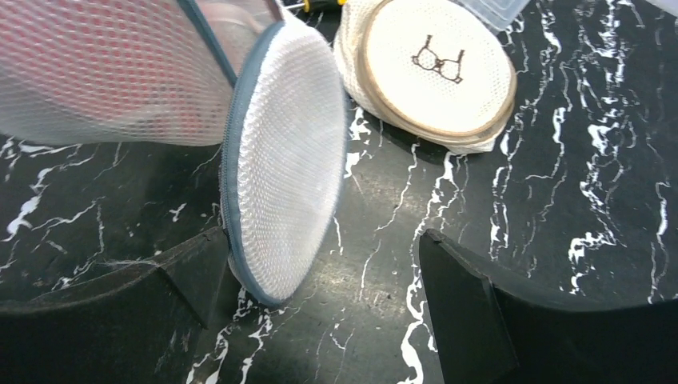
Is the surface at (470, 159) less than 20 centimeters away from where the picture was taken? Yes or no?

No

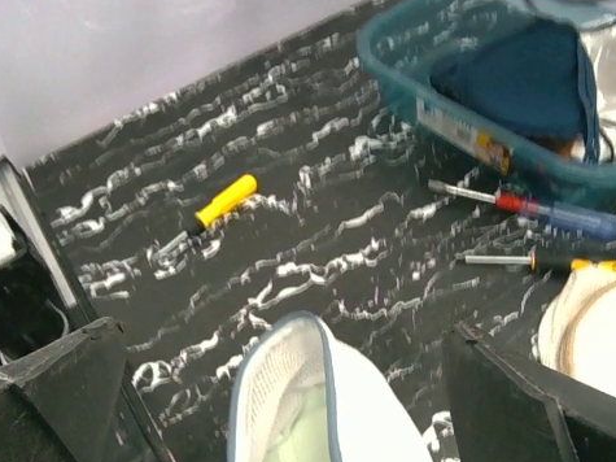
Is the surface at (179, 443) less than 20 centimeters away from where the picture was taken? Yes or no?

No

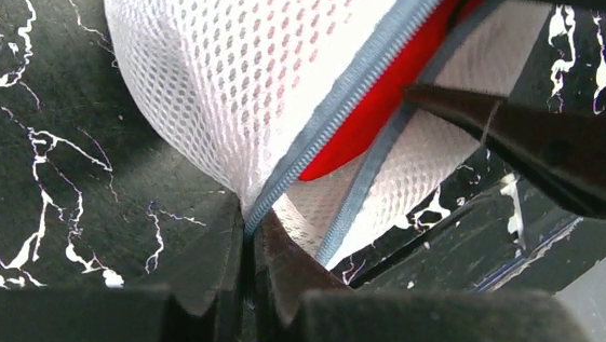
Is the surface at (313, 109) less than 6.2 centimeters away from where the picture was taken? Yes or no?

No

